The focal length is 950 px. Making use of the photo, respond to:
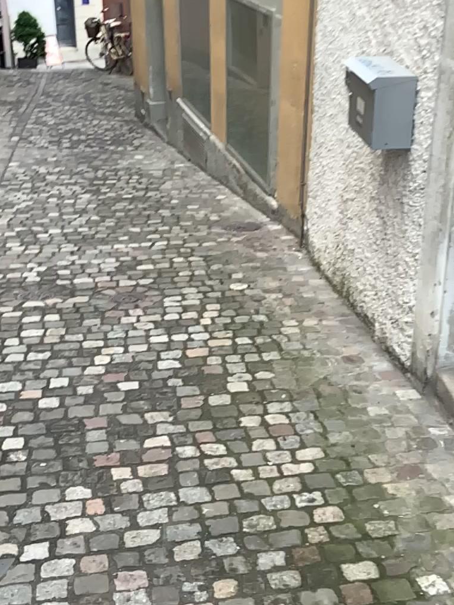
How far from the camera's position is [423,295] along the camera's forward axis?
3676 mm

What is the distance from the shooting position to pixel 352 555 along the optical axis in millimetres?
2679

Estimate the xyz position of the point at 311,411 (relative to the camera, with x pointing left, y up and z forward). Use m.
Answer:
(-0.32, -0.41, 3.59)

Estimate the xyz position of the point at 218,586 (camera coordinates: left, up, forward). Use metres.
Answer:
(0.02, -0.75, 2.56)

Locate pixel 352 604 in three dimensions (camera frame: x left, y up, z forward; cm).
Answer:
(-32, -78, 247)

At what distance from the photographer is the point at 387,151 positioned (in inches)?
146

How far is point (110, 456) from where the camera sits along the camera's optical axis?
330 centimetres

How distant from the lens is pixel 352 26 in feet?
14.5

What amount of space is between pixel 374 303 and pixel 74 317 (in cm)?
142

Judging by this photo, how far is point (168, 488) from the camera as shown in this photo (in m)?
3.08

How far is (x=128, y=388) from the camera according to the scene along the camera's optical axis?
3832 mm

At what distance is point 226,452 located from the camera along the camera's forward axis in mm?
3307

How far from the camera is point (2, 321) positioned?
4.53 m
